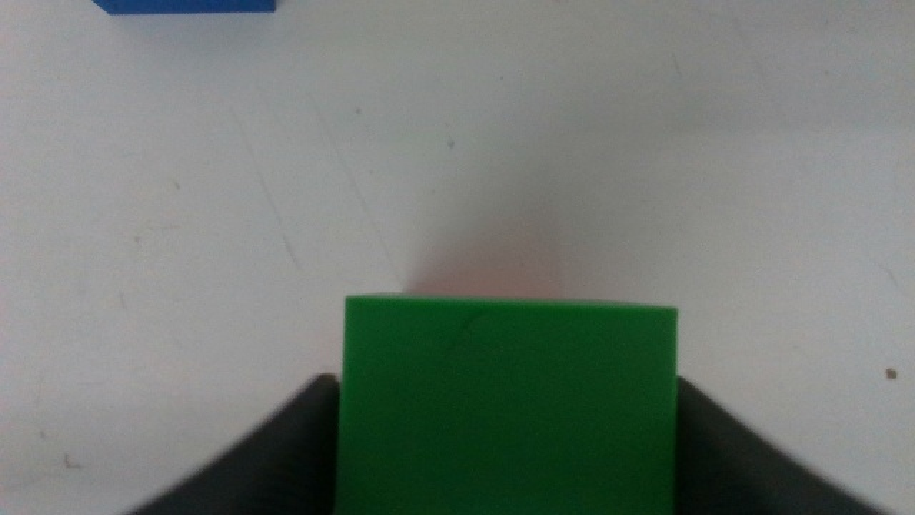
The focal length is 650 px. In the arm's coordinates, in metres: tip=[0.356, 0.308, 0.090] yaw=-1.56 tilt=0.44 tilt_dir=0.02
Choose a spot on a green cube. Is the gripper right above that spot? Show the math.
Green cube: at (509, 408)
Spot straight below the gripper: (493, 428)
Gap right in the picture ≈ 0.002 m
Gap up in the picture ≈ 0.006 m
Picture right, in the arm's axes = (cos(yaw), sin(yaw)) = (cos(-1.56), sin(-1.56)) = (0.011, -1.000)
Picture up, in the arm's axes = (-sin(yaw), cos(yaw)) = (1.000, 0.011)
Move = gap right × picture right + gap up × picture up = 0.002 × (0.011, -1.000) + 0.006 × (1.000, 0.011) = (0.006, -0.002) m
Goal = tip + move = (0.356, 0.308) + (0.006, -0.002) = (0.362, 0.306) m
Length of the move = √(0.006² + (-0.002)²) = 0.006 m
Lined up (within 0.02 m)? 0.006 < 0.02, so yes
